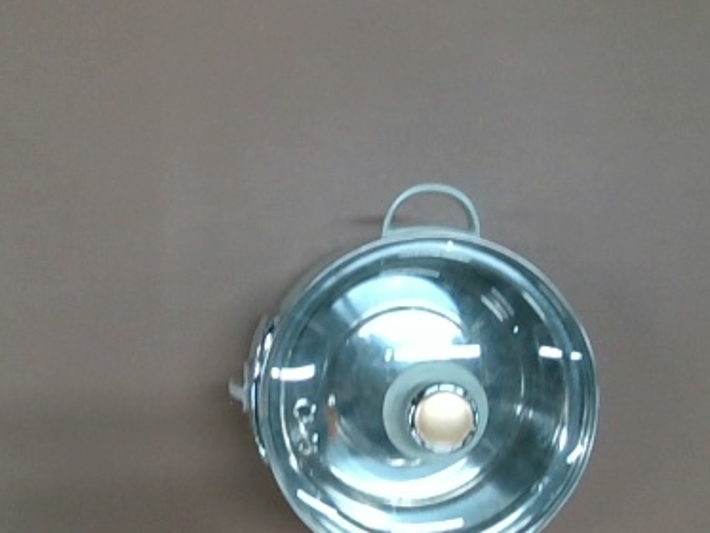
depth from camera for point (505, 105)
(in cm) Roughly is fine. 66 cm
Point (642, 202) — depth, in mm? 667 mm
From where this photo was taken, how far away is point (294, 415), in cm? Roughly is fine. 54 cm
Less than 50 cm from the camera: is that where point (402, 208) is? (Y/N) N
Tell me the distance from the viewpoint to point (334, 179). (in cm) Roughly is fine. 65 cm
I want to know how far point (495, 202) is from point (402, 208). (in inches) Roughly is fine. 3 in
